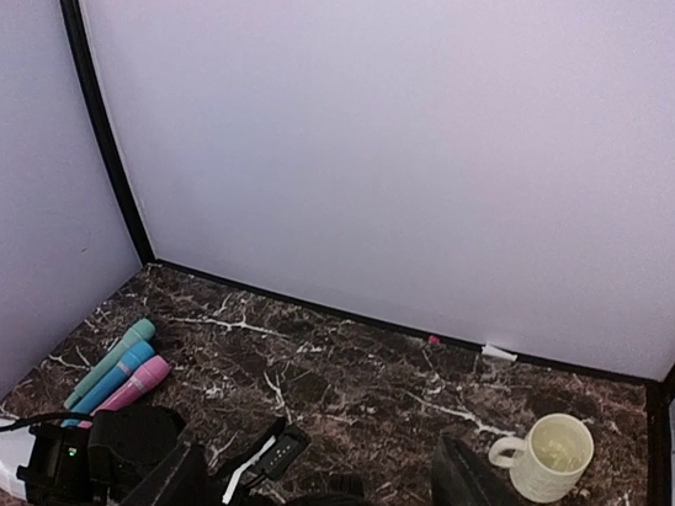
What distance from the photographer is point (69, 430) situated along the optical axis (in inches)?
11.86

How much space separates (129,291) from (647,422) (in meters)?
1.067

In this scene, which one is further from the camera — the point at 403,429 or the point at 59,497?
the point at 403,429

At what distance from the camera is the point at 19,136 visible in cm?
63.9

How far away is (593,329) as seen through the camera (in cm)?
60.1

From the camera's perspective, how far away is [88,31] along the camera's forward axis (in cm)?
68.6

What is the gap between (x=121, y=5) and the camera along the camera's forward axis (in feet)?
2.027

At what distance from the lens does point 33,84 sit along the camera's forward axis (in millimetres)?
639

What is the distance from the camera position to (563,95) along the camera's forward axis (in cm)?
44.0

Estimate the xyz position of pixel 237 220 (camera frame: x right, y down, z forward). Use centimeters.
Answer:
(-19.6, -6.2, 80.7)

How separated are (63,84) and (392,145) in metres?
0.690

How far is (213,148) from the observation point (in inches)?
28.63

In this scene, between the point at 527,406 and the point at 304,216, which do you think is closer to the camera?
the point at 527,406

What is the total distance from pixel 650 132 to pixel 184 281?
91.4 centimetres

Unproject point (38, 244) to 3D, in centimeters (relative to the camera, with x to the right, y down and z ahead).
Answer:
(-62.6, -1.7, 73.3)

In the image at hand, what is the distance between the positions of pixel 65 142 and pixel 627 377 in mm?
1185

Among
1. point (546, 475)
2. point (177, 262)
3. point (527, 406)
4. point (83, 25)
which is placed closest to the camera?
point (546, 475)

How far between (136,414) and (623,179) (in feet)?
1.968

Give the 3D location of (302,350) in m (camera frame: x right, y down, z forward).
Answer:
(-0.061, 0.171, 0.728)

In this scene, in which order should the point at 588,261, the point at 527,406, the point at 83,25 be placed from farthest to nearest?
the point at 83,25 > the point at 527,406 > the point at 588,261

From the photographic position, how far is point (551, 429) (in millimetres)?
480

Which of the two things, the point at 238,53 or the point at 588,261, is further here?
the point at 238,53

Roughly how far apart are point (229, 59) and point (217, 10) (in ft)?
0.274
